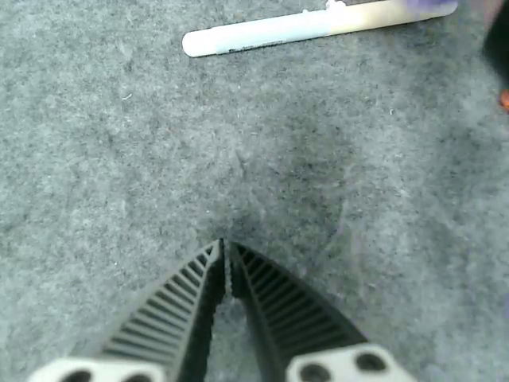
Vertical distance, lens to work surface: 15.4 centimetres
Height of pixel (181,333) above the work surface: 6.6 centimetres
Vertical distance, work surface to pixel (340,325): 6.7 centimetres
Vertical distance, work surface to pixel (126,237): 0.0 centimetres
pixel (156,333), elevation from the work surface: 6.6 centimetres
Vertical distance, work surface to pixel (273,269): 4.4 centimetres
